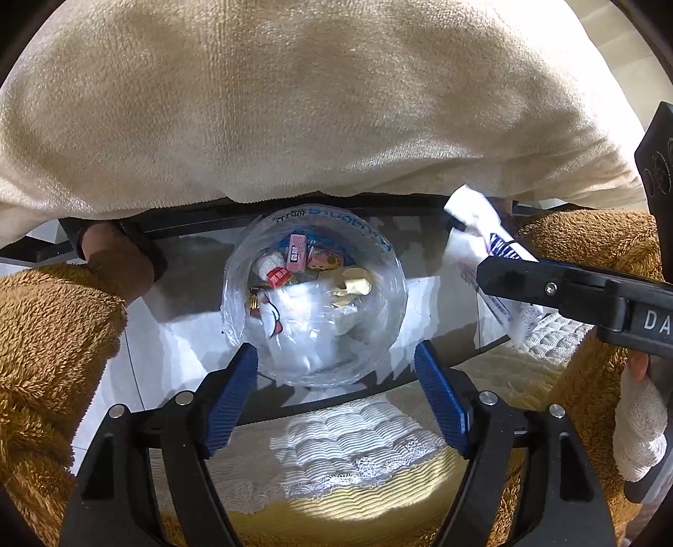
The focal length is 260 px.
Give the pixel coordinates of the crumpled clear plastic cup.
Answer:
[311, 323]

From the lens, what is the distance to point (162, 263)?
0.386 metres

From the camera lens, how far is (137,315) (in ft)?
1.275

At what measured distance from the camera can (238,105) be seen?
0.075 metres

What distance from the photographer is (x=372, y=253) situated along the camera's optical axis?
1.259 feet

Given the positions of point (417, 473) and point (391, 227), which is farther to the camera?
point (391, 227)

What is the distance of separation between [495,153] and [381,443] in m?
0.308

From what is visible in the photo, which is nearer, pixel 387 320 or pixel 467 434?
pixel 467 434

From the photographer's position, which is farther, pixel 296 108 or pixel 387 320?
pixel 387 320

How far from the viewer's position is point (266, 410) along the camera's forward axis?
42.9cm

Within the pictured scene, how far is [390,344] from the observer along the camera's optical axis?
0.345 metres

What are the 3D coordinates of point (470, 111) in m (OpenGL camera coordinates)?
(0.064, 0.082, -0.094)

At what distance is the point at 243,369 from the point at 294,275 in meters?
0.348

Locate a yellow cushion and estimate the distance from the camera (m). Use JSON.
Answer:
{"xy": [361, 503], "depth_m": 0.167}

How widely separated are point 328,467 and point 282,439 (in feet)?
0.290

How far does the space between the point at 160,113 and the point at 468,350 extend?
685mm

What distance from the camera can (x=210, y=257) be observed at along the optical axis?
16.89 inches

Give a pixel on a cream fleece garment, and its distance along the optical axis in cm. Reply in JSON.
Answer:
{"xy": [316, 104], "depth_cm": 8.4}

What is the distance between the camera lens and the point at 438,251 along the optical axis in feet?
1.819

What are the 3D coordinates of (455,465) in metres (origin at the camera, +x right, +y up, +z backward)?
(0.119, -0.187, -0.196)
